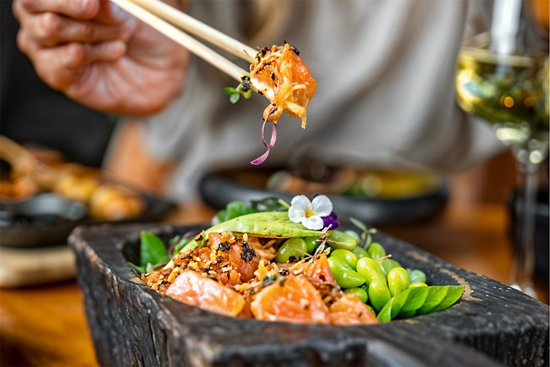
What does the edamame bean at <345, 273> measure across?
=> 1.0 centimeters
Could you figure out which of the edamame bean at <345, 273> and the dark plate at <343, 204> is farther away?
Options: the edamame bean | the dark plate
=> the dark plate
I'd like to know which is nearer the camera: the blurred bowl in background at <340, 191> or the piece of salmon at <205, 294>.
Options: the blurred bowl in background | the piece of salmon
=> the piece of salmon
Check the length of the blurred bowl in background at <340, 191>.
Options: 36.7 centimeters | 13.3 centimeters | 22.1 centimeters | 60.9 centimeters
=> 22.1 centimeters
Guess the length of the piece of salmon at <205, 294>.
Options: 3.5 centimeters | 0.8 centimeters | 7.3 centimeters | 1.7 centimeters
=> 3.5 centimeters
Which is the longer object end to end, the edamame bean at <345, 273> or the dark plate at <343, 204>?
Options: the edamame bean | the dark plate
=> the dark plate
